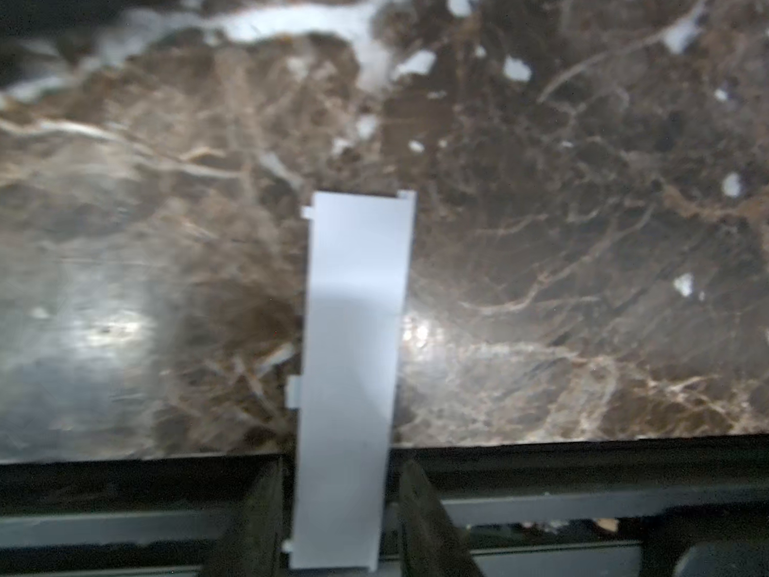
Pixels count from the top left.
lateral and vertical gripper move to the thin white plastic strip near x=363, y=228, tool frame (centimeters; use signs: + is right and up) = [0.5, 5.8]
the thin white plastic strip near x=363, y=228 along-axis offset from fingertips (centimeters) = 1.8
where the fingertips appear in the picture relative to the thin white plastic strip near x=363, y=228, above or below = below
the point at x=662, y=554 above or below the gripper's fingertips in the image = below
